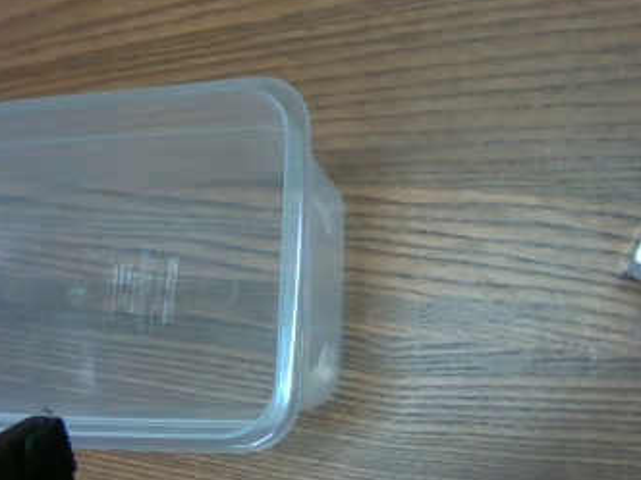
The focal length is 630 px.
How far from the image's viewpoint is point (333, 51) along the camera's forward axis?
34.2cm

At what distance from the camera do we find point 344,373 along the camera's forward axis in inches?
11.86

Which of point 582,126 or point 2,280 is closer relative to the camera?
point 582,126

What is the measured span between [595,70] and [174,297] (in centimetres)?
24.4

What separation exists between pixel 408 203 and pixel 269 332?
0.095 metres

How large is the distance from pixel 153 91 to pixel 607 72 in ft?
0.698

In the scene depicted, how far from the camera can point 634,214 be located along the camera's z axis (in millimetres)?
278

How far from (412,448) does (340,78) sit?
0.631 feet

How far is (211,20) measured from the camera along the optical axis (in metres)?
0.371

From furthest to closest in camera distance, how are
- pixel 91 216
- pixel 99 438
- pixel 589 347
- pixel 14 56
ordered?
pixel 14 56 → pixel 91 216 → pixel 589 347 → pixel 99 438

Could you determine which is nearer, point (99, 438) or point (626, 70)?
point (99, 438)

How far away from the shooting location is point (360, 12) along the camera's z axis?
0.343 m

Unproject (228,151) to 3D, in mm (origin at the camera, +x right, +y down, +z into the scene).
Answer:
(-42, -41, 294)

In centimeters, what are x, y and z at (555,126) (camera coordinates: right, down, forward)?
(11.5, -5.6, 29.8)

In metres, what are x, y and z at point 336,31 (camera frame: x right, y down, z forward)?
(0.010, -0.116, 0.345)

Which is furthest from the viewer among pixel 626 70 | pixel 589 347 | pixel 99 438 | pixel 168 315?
pixel 168 315

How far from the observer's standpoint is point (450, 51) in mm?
322

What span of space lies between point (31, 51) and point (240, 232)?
196mm

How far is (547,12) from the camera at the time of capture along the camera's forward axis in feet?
1.022

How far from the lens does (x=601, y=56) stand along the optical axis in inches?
11.75

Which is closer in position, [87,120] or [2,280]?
[87,120]

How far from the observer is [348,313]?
1.006 ft

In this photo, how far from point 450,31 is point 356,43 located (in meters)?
0.052
